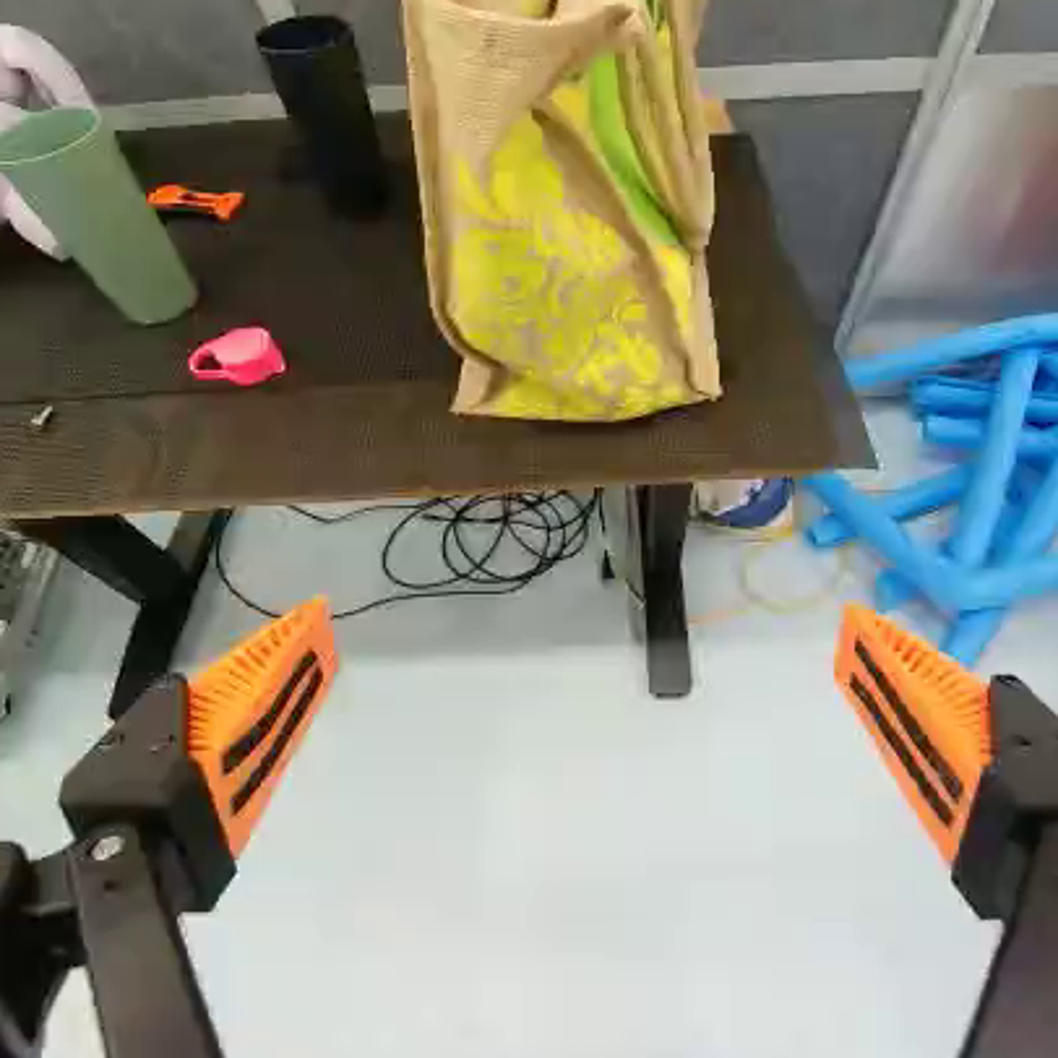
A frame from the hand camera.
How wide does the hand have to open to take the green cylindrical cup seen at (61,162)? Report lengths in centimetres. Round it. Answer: I'd estimate 8 centimetres.
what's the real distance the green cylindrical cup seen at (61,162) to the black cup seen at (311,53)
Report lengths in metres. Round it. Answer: Looks like 0.23 metres.
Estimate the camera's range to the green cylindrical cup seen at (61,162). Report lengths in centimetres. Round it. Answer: Around 47 centimetres.
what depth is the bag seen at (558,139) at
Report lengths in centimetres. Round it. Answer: Estimated at 35 centimetres.
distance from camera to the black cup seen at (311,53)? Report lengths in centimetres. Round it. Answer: I'd say 56 centimetres.
